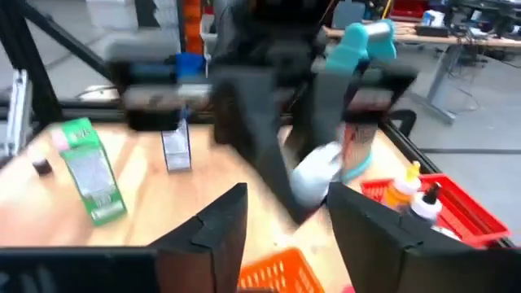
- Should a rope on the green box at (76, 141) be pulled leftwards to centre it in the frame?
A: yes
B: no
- B
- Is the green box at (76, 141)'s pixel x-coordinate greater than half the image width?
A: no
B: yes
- A
